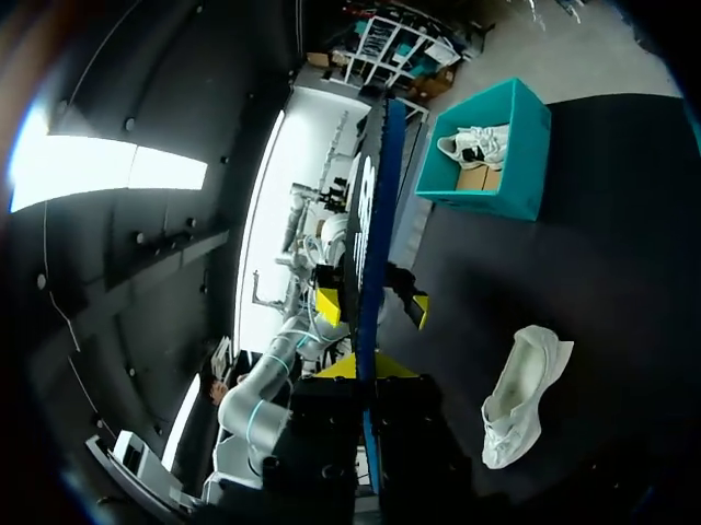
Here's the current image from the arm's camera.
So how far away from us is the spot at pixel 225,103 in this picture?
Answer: 268.8cm
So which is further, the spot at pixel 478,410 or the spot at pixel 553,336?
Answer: the spot at pixel 478,410
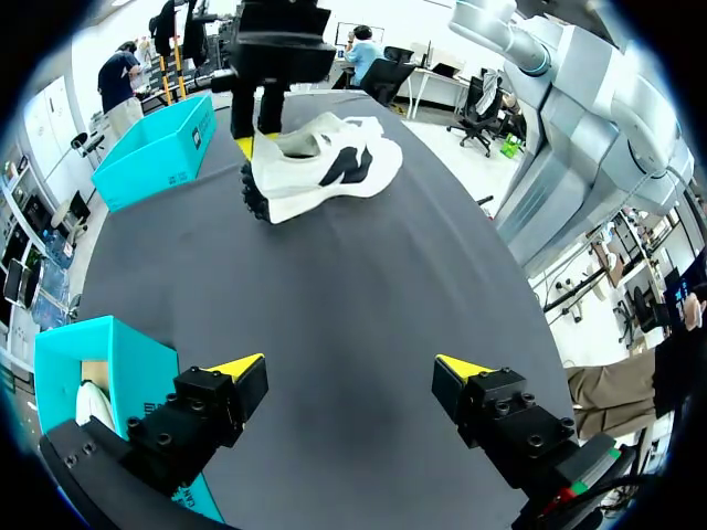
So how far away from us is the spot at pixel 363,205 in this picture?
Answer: 44.0cm
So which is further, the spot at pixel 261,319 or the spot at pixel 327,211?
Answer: the spot at pixel 327,211
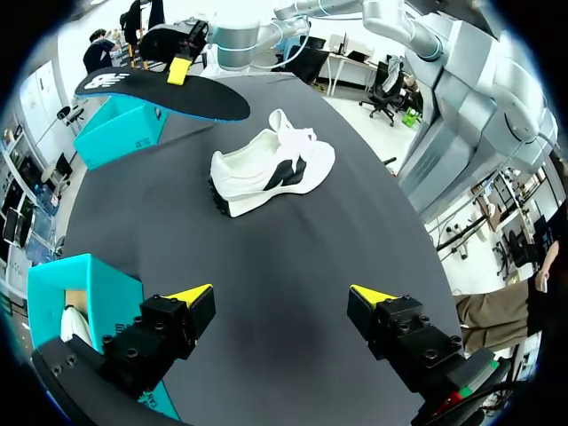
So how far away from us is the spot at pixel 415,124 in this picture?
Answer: 270.2cm
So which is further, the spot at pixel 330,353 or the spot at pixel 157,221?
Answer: the spot at pixel 157,221
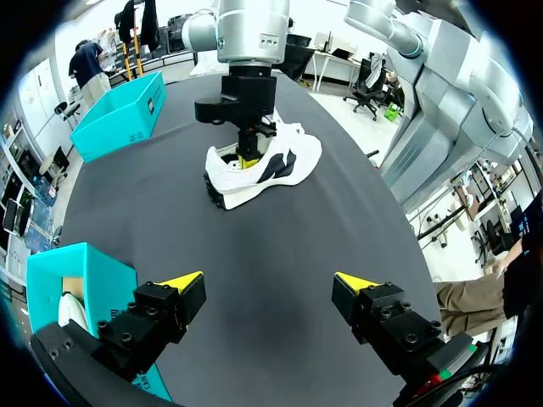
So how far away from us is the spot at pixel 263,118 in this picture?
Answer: 24.3cm
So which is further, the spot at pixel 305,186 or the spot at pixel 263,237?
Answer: the spot at pixel 305,186
